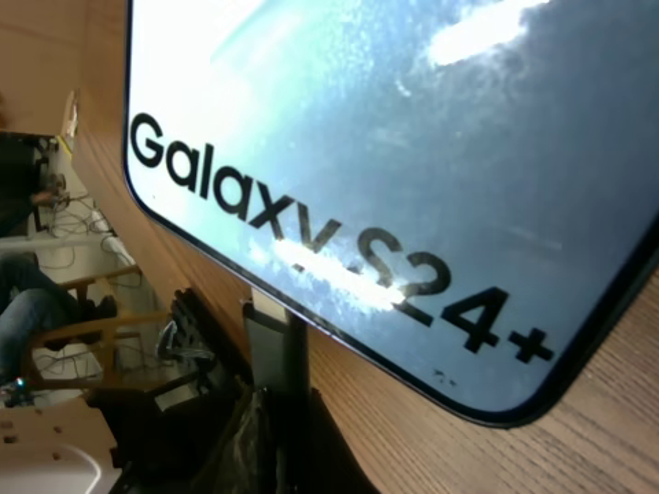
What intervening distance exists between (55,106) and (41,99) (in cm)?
2.3

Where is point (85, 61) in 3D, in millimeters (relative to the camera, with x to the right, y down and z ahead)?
(-381, -291, 663)

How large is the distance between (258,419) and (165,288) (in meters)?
0.512

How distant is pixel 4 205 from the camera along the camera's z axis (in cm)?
323.1

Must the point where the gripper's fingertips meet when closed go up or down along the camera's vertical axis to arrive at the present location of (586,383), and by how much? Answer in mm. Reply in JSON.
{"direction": "down", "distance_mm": 36}

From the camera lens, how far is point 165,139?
0.264ft

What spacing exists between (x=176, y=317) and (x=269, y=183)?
1.472ft

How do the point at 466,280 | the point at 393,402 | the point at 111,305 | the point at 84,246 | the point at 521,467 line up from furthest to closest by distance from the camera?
the point at 84,246, the point at 111,305, the point at 393,402, the point at 521,467, the point at 466,280

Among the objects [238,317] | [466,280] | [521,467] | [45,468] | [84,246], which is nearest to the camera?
[466,280]

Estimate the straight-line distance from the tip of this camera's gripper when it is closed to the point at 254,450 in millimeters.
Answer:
31

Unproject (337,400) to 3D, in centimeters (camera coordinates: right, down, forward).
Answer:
(0.6, 12.4, 36.1)

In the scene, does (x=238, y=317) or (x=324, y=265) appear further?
(x=238, y=317)

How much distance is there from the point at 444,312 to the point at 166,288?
1.735 feet

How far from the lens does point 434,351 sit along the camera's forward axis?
0.067 meters

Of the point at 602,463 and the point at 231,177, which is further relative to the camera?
the point at 602,463

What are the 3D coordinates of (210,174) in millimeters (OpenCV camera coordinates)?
(-21, -13, 78)

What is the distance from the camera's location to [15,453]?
0.718 feet

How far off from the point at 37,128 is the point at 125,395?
58.0cm

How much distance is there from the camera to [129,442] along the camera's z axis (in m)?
0.281

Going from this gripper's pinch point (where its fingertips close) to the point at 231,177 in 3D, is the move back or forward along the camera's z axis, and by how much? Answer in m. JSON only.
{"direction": "back", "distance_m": 0.019}

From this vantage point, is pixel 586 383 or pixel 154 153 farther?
pixel 586 383

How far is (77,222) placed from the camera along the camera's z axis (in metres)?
3.296

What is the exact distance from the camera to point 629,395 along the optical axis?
22.8cm

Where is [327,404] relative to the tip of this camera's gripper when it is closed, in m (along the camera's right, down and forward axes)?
(0.006, 0.096, 0.275)

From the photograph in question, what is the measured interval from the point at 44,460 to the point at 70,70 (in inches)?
25.82

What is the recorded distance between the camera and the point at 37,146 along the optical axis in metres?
3.461

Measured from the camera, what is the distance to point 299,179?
0.070m
